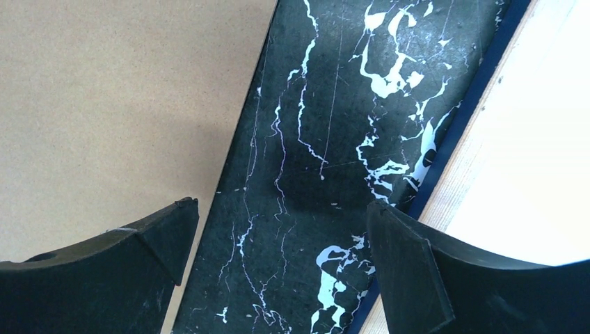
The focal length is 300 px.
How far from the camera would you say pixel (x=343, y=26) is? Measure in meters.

Pixel (x=343, y=26) sits about 0.144 m away.

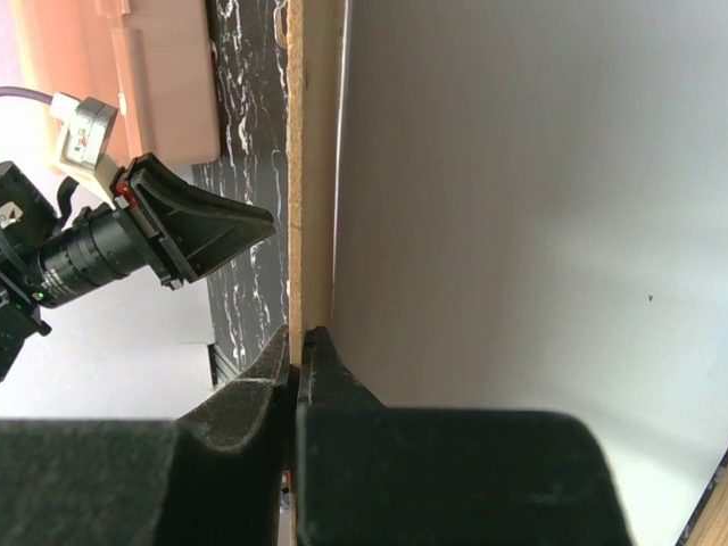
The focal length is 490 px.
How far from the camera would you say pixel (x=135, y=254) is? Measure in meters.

Pixel (x=135, y=254) sits about 0.389 m away.

